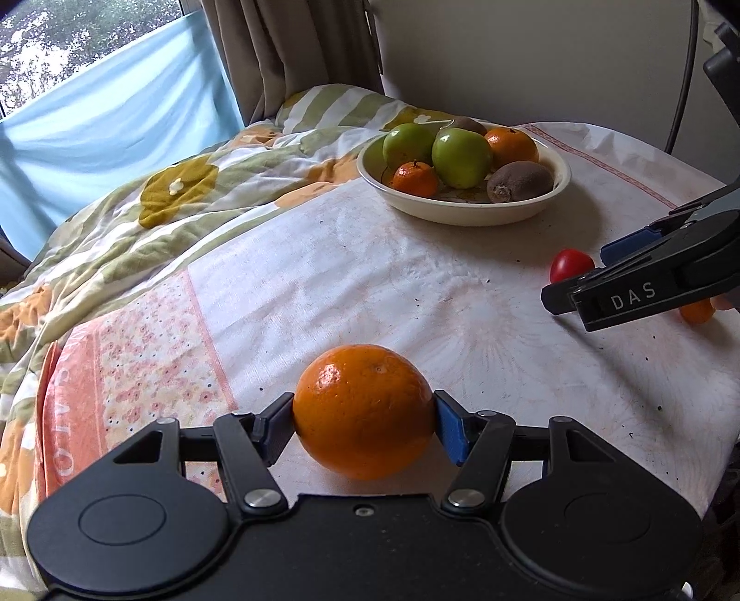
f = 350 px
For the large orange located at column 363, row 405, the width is 0.05 m.
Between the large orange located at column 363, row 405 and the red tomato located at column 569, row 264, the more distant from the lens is the red tomato.
